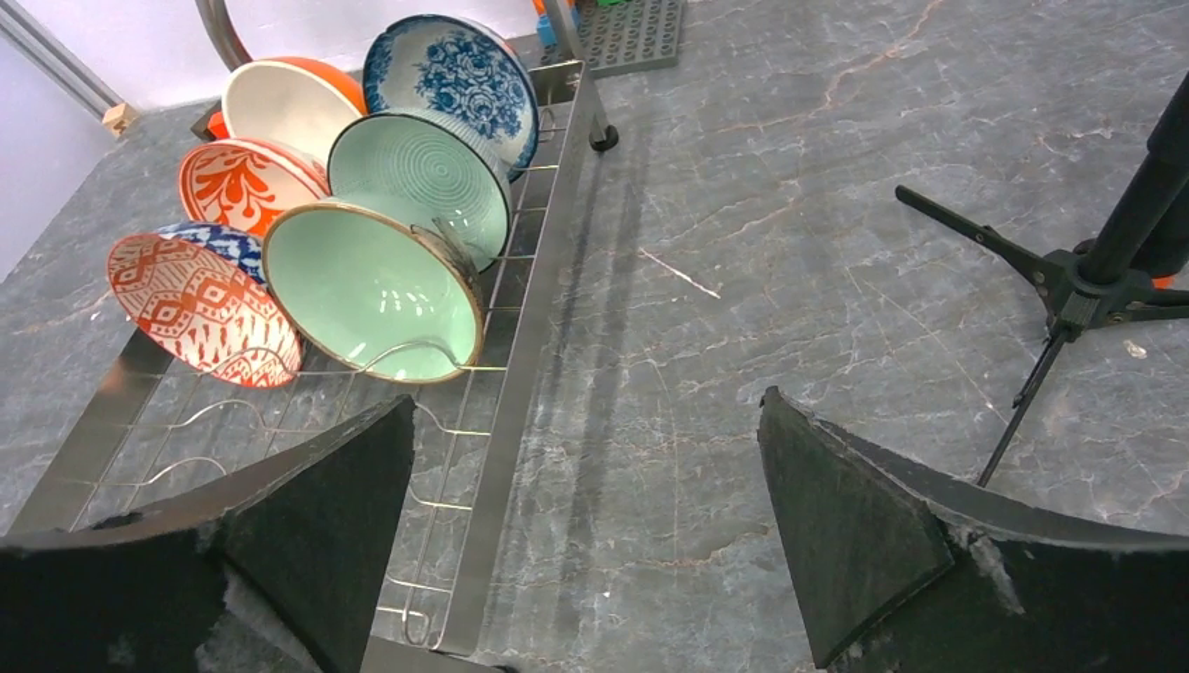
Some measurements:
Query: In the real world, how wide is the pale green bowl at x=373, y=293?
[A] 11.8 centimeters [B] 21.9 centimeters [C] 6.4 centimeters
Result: A
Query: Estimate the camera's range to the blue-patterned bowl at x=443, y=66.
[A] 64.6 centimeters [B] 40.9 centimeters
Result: B
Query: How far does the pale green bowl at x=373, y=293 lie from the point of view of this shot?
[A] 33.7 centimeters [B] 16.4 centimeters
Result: A
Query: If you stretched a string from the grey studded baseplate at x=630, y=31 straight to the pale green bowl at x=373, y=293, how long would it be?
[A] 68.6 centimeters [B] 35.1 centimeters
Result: B
